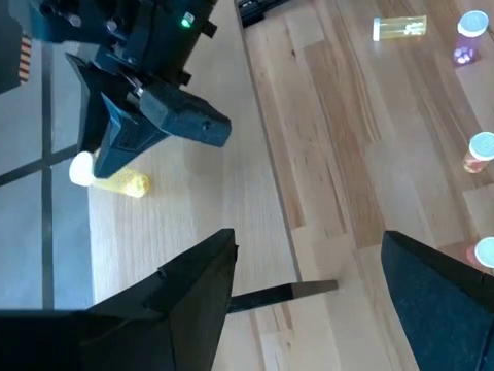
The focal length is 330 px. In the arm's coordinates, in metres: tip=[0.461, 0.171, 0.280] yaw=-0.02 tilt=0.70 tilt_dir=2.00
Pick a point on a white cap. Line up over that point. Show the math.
White cap: pixel (492, 248)
Going straight down, the gripper lands at: (385, 271)
Error right in the image ≈ 0.096 m
Error up in the image ≈ 0.016 m
Image right, in the arm's axes = (cos(yaw), sin(yaw)) = (cos(-0.02), sin(-0.02)) = (1.000, -0.020)
Image up, in the arm's axes = (-sin(yaw), cos(yaw)) = (0.020, 1.000)
Move = error right · image right + error up · image up = 0.096 · (1.000, -0.020) + 0.016 · (0.020, 1.000) = (0.096, 0.014) m
Target = tip + move = (0.461, 0.171) + (0.096, 0.014) = (0.557, 0.185) m
Distance to move = √(0.096² + 0.014²) = 0.097 m
Already lined up (within 0.02 m)? 0.097 ≥ 0.02, so no
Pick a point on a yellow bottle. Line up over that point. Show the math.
Yellow bottle: pixel (129, 181)
Going straight down, the gripper lands at: (385, 271)
Error right in the image ≈ -0.203 m
Error up in the image ≈ 0.075 m
Image right, in the arm's axes = (cos(yaw), sin(yaw)) = (cos(-0.02), sin(-0.02)) = (1.000, -0.020)
Image up, in the arm's axes = (-sin(yaw), cos(yaw)) = (0.020, 1.000)
Move = error right · image right + error up · image up = -0.203 · (1.000, -0.020) + 0.075 · (0.020, 1.000) = (-0.202, 0.079) m
Target = tip + move = (0.461, 0.171) + (-0.202, 0.079) = (0.259, 0.250) m
Distance to move = √((-0.202)² + 0.079²) = 0.217 m
Already lined up (within 0.02 m)? 0.217 ≥ 0.02, so no
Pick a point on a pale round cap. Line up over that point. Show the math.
Pale round cap: pixel (485, 147)
Going straight down, the gripper lands at: (385, 271)
Error right in the image ≈ 0.104 m
Error up in the image ≈ 0.108 m
Image right, in the arm's axes = (cos(yaw), sin(yaw)) = (cos(-0.02), sin(-0.02)) = (1.000, -0.020)
Image up, in the arm's axes = (-sin(yaw), cos(yaw)) = (0.020, 1.000)
Move = error right · image right + error up · image up = 0.104 · (1.000, -0.020) + 0.108 · (0.020, 1.000) = (0.106, 0.106) m
Target = tip + move = (0.461, 0.171) + (0.106, 0.106) = (0.567, 0.277) m
Distance to move = √(0.106² + 0.106²) = 0.150 m
Already lined up (within 0.02 m)? 0.150 ≥ 0.02, so no
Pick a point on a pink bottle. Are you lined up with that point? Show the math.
Pink bottle: pixel (473, 22)
Going straight down, the gripper lands at: (385, 271)
Error right in the image ≈ 0.113 m
Error up in the image ≈ 0.246 m
Image right, in the arm's axes = (cos(yaw), sin(yaw)) = (cos(-0.02), sin(-0.02)) = (1.000, -0.020)
Image up, in the arm's axes = (-sin(yaw), cos(yaw)) = (0.020, 1.000)
Move = error right · image right + error up · image up = 0.113 · (1.000, -0.020) + 0.246 · (0.020, 1.000) = (0.118, 0.244) m
Target = tip + move = (0.461, 0.171) + (0.118, 0.244) = (0.579, 0.415) m
Distance to move = √(0.118² + 0.244²) = 0.271 m
Lined up (within 0.02 m)? 0.271 ≥ 0.02, so no
